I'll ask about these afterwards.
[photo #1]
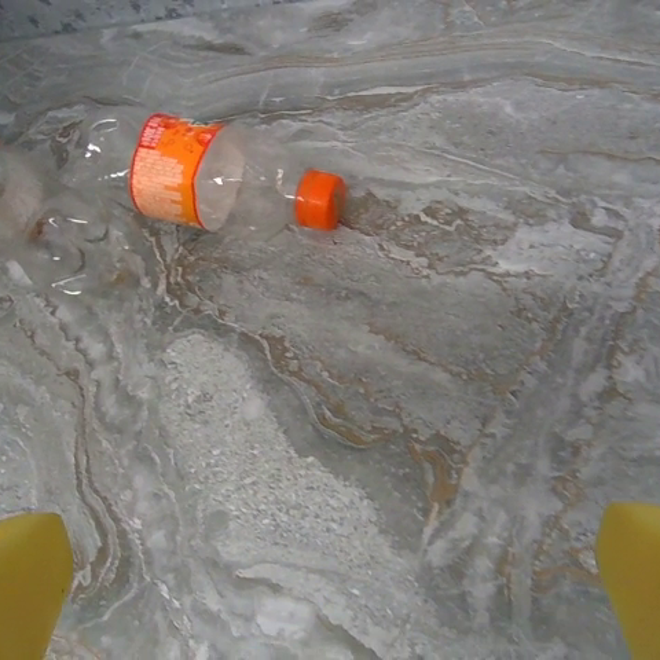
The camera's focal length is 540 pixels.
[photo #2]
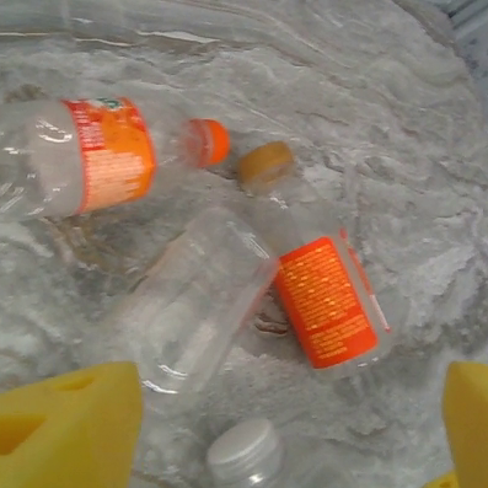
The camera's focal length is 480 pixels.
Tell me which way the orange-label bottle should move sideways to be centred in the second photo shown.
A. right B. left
B
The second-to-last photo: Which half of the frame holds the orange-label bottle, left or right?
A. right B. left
B
